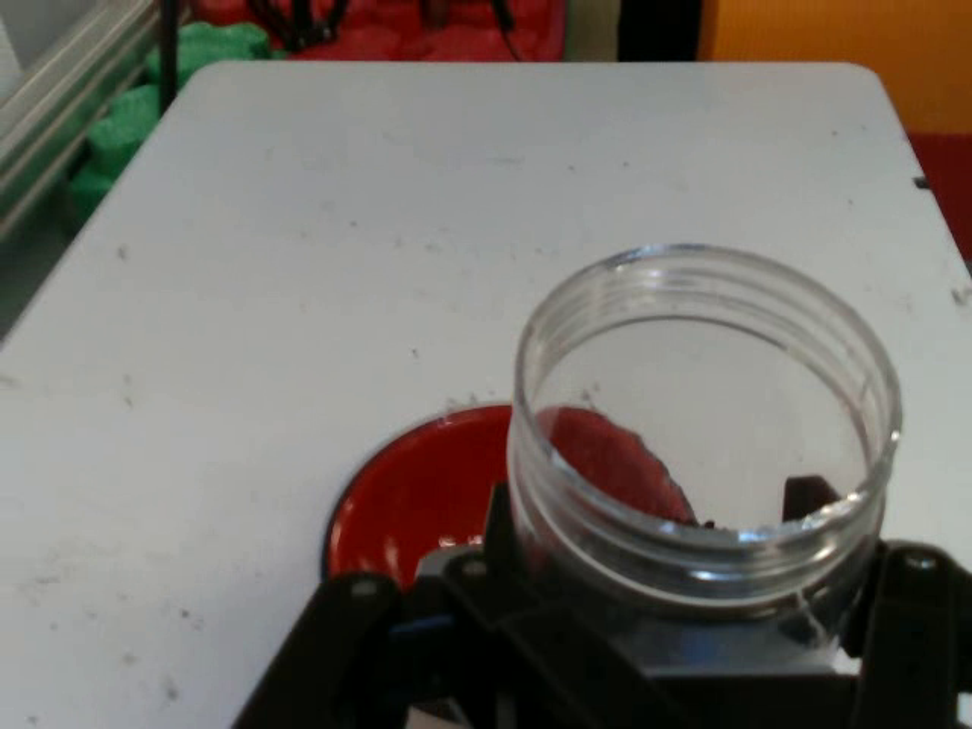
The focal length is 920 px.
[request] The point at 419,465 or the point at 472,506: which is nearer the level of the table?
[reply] the point at 472,506
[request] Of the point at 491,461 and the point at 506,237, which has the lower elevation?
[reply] the point at 506,237
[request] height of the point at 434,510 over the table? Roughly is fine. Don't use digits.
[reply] twenty-eight millimetres
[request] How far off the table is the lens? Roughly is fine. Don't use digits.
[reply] three hundred sixty-seven millimetres
